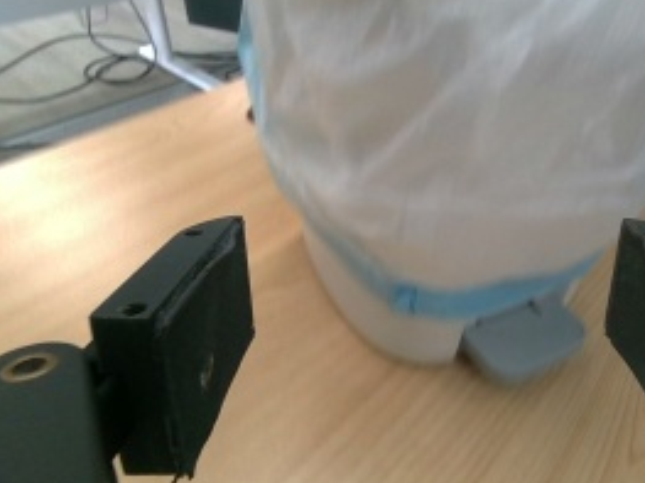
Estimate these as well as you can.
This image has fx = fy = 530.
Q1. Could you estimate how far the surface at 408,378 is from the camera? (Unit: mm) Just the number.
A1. 299

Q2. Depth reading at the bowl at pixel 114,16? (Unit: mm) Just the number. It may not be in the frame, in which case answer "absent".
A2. absent

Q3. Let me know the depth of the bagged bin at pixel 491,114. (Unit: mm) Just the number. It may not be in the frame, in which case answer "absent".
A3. 165

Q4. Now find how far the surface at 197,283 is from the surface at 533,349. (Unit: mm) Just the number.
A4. 237

